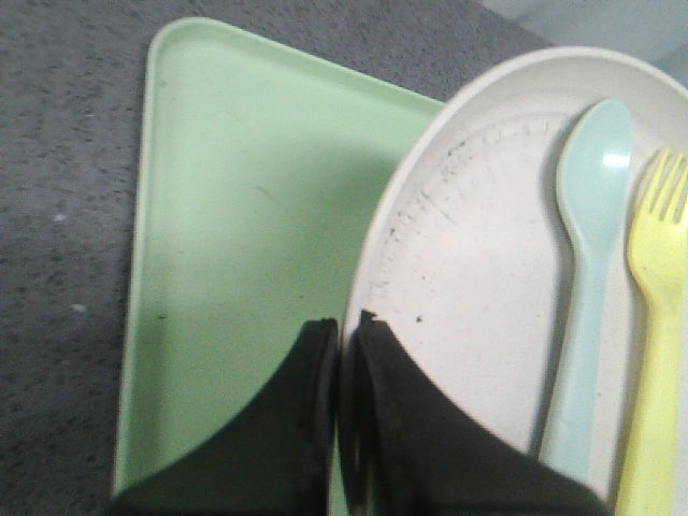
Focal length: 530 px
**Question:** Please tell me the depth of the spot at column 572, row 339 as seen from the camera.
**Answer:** Around 0.173 m.

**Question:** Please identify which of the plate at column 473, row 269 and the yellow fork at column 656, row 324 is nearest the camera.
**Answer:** The plate.

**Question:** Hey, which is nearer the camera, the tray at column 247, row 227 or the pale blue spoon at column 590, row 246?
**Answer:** The pale blue spoon.

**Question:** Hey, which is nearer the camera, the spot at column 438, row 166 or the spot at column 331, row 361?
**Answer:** The spot at column 331, row 361.

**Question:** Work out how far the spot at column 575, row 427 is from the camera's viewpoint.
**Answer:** Around 0.165 m.

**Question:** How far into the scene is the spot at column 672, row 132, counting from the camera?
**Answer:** Around 0.188 m.

